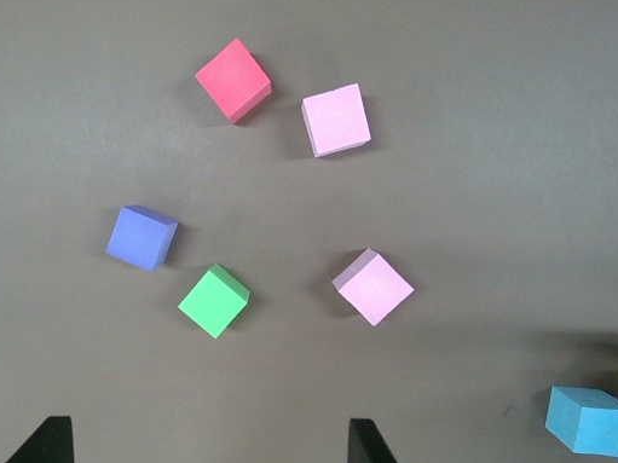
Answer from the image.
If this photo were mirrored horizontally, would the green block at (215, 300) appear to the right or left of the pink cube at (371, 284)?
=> right
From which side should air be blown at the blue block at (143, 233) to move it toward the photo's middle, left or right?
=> left
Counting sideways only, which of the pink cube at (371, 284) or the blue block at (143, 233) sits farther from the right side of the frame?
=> the blue block
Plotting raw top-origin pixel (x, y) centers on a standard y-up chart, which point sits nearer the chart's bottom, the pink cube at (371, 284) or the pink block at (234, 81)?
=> the pink block
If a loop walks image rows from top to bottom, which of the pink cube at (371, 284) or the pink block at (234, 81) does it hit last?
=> the pink cube
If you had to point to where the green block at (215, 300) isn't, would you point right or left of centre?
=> right
